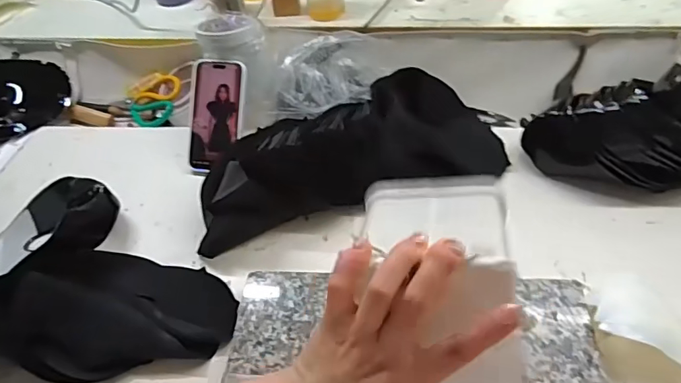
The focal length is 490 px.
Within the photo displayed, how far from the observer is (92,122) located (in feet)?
2.926

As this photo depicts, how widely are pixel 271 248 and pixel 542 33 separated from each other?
54.6 centimetres

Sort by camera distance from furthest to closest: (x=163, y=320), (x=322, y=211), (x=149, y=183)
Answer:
1. (x=149, y=183)
2. (x=322, y=211)
3. (x=163, y=320)

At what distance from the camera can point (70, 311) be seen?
1.788ft

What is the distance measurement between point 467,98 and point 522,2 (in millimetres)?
194

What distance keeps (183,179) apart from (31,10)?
23.00 inches

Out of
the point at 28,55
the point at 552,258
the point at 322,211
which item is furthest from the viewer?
the point at 28,55

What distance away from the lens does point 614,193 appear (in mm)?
648

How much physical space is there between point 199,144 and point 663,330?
24.70 inches

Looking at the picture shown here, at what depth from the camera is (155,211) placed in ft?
2.274

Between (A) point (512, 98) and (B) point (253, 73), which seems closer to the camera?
(B) point (253, 73)

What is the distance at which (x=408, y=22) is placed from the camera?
80.6 centimetres

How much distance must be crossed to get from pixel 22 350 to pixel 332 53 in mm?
568

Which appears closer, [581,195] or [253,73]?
[581,195]

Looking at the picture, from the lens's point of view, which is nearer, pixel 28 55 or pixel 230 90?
pixel 230 90

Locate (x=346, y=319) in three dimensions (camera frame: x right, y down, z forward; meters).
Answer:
(0.004, 0.080, 0.304)

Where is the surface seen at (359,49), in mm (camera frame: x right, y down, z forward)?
(31, -226, 780)

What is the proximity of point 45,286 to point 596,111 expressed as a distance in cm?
70.1

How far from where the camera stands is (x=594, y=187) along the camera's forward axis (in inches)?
25.73

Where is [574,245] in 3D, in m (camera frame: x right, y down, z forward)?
(0.291, 0.068, 0.606)

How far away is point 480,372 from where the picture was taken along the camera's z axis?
0.334 metres

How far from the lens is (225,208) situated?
1.983 feet

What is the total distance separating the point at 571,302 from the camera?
530mm
